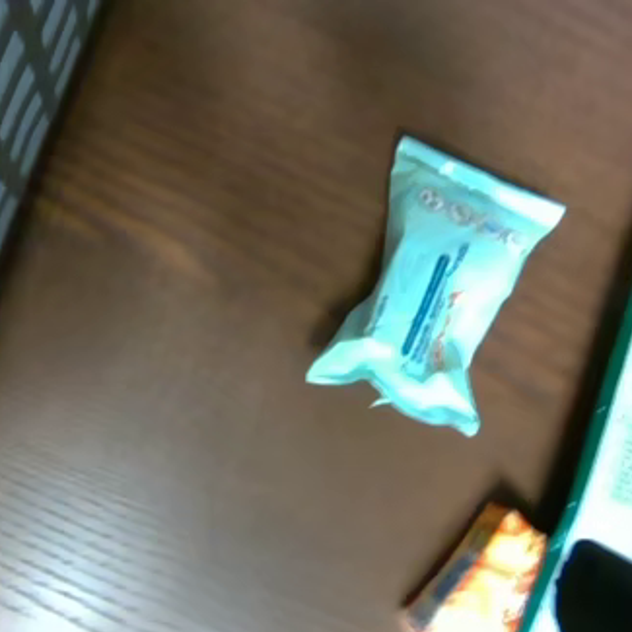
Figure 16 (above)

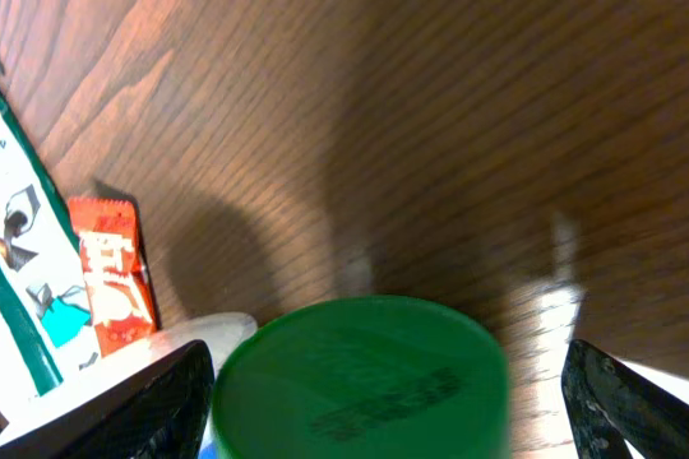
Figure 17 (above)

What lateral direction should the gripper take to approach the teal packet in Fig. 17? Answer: Left.
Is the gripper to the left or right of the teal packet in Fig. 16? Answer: Left.
